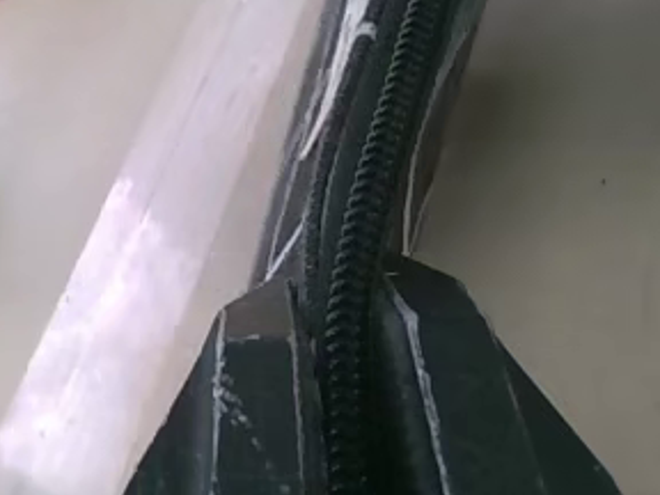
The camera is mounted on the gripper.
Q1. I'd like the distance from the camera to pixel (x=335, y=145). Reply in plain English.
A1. Roughly 85 mm from the viewpoint.

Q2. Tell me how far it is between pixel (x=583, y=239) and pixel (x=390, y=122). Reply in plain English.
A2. roughly 99 mm

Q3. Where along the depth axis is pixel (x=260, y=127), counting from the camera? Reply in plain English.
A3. Looks like 262 mm.

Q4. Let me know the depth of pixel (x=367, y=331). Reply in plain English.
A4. 78 mm from the camera.

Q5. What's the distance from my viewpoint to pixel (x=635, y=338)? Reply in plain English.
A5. It's about 158 mm away.

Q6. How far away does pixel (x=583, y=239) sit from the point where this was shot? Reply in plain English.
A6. Depth: 175 mm.

